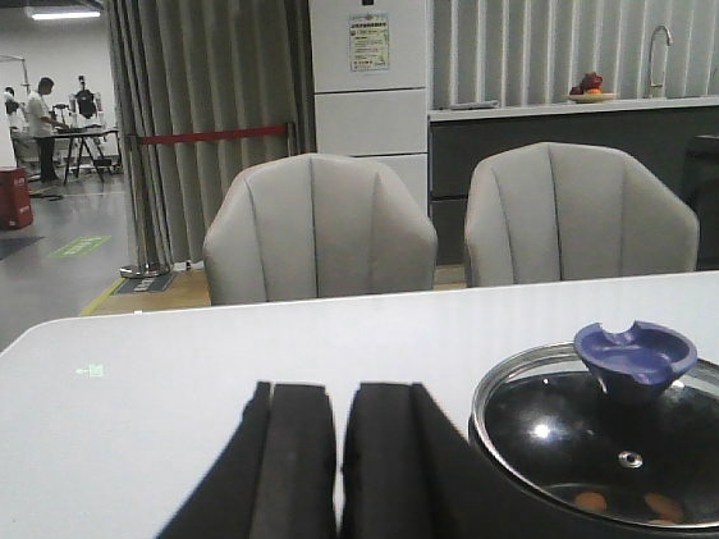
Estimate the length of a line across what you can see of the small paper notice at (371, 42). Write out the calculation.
Actual size ≈ 19.1 cm
Edge pixels: (349, 42), (389, 42)
Size in pixels = 389 − 349 = 40 px
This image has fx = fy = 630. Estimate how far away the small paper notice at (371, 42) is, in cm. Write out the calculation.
Distance from the camera = focal length × actual size / size in pixels = 630 × 19.1 / 40 = 300.8 cm
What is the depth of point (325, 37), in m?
3.047
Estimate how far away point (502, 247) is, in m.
1.308
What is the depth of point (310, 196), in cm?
137.4
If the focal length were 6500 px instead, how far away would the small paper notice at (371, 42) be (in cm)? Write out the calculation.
Distance from the camera = focal length × actual size / size in pixels = 6500 × 19.1 / 40 = 3103.8 cm
